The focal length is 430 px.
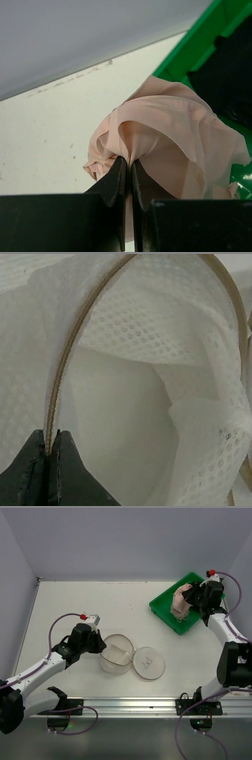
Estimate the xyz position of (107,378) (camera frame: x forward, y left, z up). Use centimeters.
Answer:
(25.6, 1.2, 0.1)

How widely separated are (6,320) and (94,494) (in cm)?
14.5

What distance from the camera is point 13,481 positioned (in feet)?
0.311

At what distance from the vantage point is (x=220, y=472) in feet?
0.687

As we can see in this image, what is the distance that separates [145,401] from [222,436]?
0.063 meters

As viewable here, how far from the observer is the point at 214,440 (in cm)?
21.1

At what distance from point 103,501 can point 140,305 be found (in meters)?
0.122

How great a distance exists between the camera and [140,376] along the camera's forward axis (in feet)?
0.842

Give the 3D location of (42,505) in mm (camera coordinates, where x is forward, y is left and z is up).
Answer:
(87, 17, -26)

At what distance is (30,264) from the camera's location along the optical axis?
0.773 ft

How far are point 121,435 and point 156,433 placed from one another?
0.021 metres

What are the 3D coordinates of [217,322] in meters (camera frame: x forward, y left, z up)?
(0.197, -0.041, 0.026)

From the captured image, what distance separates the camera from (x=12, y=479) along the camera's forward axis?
0.096 meters

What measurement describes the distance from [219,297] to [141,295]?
0.116 ft

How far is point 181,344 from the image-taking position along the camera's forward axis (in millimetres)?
204

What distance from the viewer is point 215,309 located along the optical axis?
7.81 inches

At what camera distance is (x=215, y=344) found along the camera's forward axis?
0.200 metres
